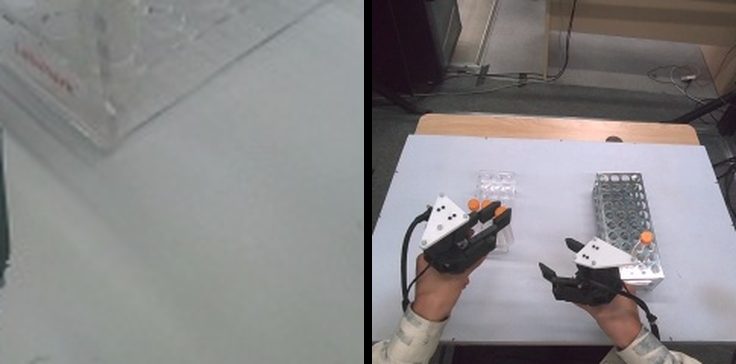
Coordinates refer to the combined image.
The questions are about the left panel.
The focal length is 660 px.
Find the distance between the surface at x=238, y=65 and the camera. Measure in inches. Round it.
approx. 11 in
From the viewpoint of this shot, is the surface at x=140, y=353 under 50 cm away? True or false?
true
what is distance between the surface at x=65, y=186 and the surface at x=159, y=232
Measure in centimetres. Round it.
approx. 4 cm
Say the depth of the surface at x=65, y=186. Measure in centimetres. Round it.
approx. 23 cm
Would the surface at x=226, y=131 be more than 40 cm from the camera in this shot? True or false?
false
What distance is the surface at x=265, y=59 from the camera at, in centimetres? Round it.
approx. 28 cm
